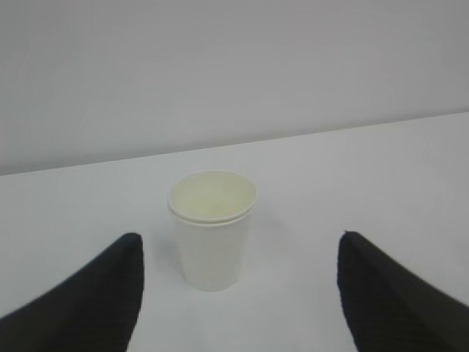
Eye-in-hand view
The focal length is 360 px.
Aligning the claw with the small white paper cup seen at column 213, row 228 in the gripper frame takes 1.9 centimetres left and 6.7 centimetres down.
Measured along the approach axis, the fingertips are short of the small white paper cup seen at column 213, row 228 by 13.0 centimetres.
